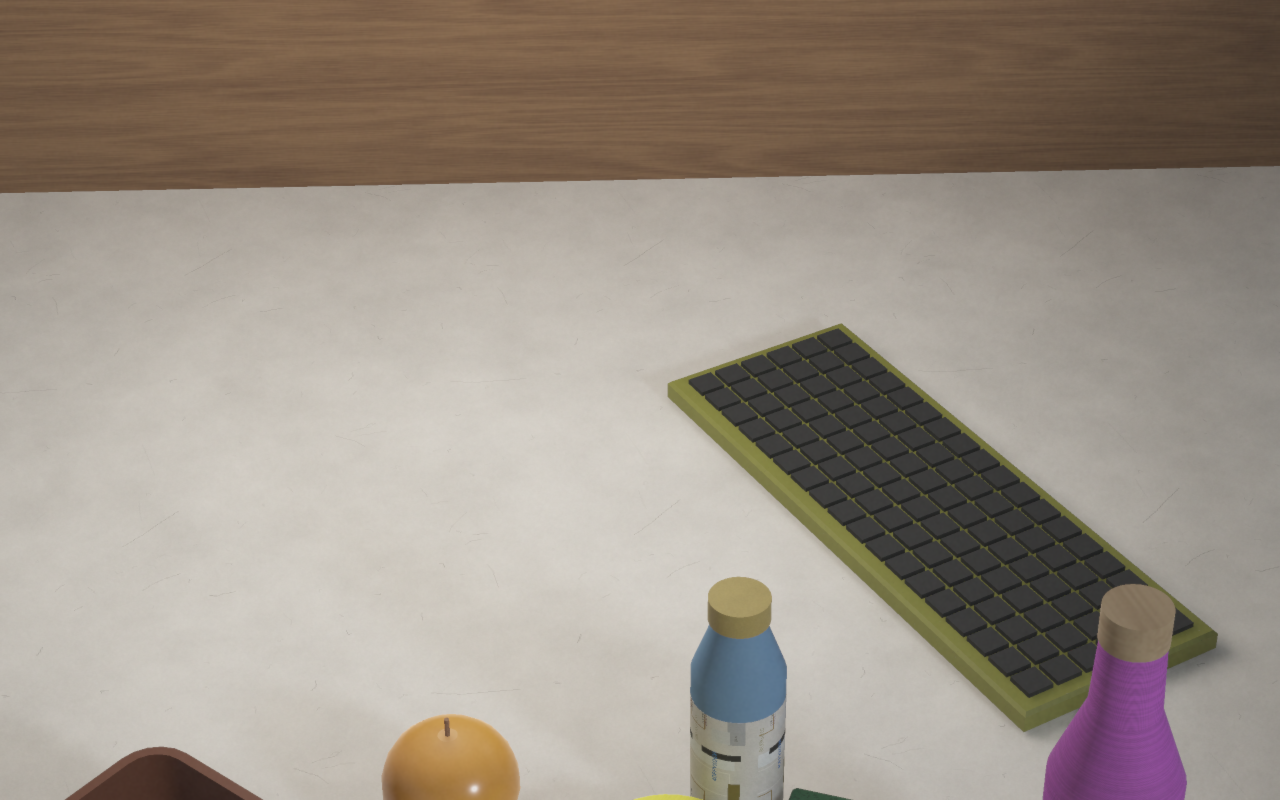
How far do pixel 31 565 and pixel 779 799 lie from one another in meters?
0.470

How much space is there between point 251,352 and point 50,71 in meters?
0.274

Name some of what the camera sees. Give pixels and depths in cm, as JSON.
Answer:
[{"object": "bottle", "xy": [738, 698], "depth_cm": 119.4}]

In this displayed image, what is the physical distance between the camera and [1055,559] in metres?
1.414

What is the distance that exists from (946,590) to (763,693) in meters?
0.227

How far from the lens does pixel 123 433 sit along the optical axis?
1551 mm

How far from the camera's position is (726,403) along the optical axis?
5.056 ft

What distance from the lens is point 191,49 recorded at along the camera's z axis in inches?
68.17

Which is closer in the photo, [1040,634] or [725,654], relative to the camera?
[725,654]

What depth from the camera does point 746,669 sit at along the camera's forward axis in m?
1.190

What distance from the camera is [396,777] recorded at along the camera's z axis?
48.30 inches

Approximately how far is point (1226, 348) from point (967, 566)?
305 mm

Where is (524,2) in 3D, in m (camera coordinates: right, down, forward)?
(-0.078, -0.269, 1.718)

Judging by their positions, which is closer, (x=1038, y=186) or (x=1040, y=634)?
(x=1040, y=634)

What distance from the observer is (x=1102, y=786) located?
1.069m

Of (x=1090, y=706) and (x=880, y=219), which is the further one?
(x=880, y=219)

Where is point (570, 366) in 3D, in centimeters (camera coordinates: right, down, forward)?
(-4.4, -2.1, 160.6)

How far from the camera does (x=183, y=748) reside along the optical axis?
131.9cm
